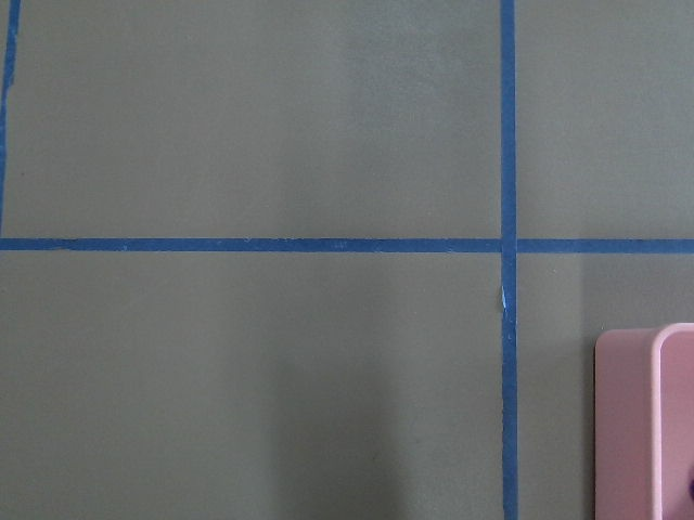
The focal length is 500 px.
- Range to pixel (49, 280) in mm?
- Roughly 397 millimetres.
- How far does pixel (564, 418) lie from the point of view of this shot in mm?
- Roughly 346 millimetres.
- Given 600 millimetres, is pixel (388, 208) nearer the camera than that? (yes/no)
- Yes.
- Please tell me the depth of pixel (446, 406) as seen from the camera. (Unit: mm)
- Roughly 355 millimetres.
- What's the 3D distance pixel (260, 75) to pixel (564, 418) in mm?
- Roughly 337 millimetres.
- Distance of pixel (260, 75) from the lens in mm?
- Roughly 391 millimetres.
